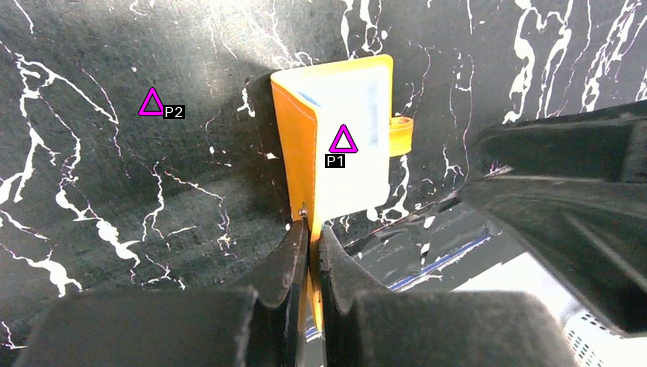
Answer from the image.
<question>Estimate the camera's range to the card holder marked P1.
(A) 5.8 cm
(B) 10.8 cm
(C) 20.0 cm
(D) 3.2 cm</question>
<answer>C</answer>
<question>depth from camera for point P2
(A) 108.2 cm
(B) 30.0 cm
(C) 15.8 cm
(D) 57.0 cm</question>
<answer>C</answer>
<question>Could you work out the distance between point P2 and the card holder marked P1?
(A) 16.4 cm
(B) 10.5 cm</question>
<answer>B</answer>
